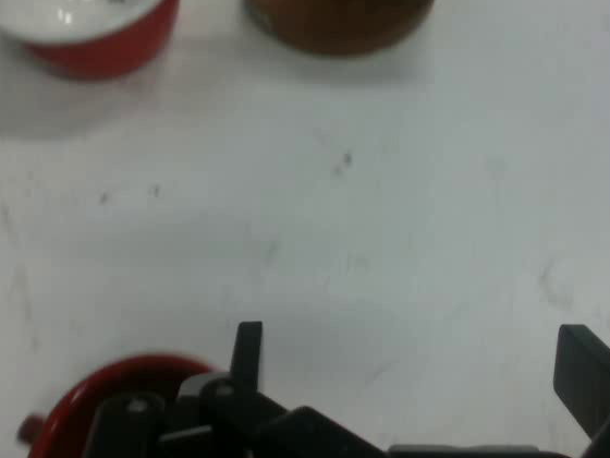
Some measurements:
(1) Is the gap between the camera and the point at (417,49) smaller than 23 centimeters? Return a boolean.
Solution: False
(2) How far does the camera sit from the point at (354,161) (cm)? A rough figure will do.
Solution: 45 centimeters.
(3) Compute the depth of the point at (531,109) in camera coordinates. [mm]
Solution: 454 millimeters.
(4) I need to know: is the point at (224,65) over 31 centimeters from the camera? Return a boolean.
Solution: True
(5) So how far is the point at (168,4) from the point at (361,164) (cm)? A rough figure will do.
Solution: 17 centimeters.
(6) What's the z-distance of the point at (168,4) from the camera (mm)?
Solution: 447 millimeters.
